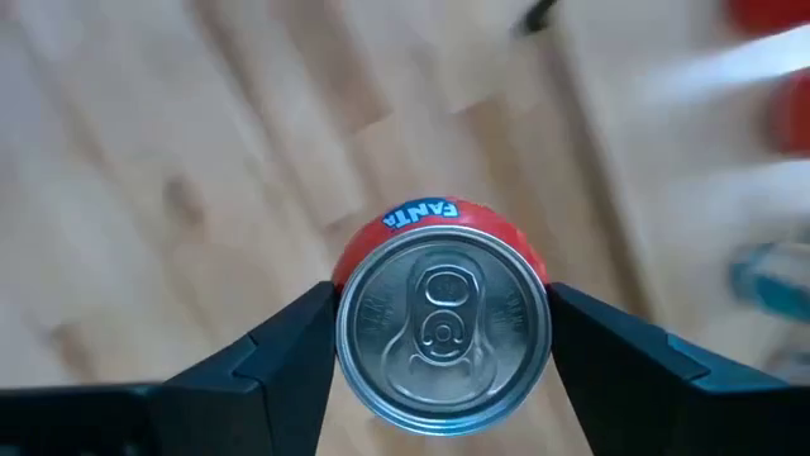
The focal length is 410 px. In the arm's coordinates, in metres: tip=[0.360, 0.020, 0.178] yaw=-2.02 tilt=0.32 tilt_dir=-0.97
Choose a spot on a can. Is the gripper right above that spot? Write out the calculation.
Can: at (439, 278)
Where the gripper would land: (452, 299)
Error right in the image ≈ -0.006 m
Error up in the image ≈ 0.008 m
Image right, in the arm's axes = (cos(yaw), sin(yaw)) = (cos(-2.02), sin(-2.02)) = (-0.434, -0.901)
Image up, in the arm's axes = (-sin(yaw), cos(yaw)) = (0.901, -0.434)
Move = error right × image right + error up × image up = -0.006 × (-0.434, -0.901) + 0.008 × (0.901, -0.434) = (0.010, 0.002) m
New position = tip + move = (0.360, 0.020) + (0.010, 0.002) = (0.370, 0.022) m
Length of the move = √(0.010² + 0.002²) = 0.010 m
Lined up (within 0.02 m)? 0.010 < 0.02, so yes
